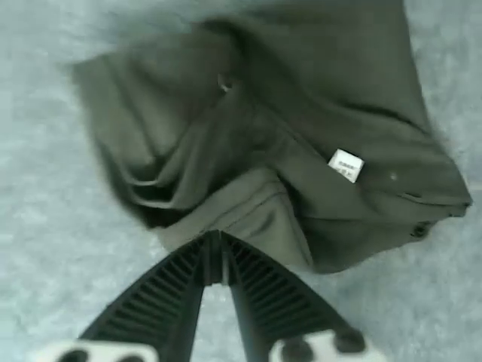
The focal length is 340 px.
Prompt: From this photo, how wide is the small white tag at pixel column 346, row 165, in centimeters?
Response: Somewhere near 1.1 centimeters.

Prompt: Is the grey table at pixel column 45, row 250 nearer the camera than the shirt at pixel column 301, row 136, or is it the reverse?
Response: The shirt is in front.

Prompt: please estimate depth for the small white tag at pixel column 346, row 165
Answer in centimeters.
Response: Depth: 17.5 centimeters.

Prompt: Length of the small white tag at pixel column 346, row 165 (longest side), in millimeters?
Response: Estimated 16 millimeters.

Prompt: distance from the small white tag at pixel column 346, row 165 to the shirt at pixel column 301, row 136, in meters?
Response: That's roughly 0.027 meters.

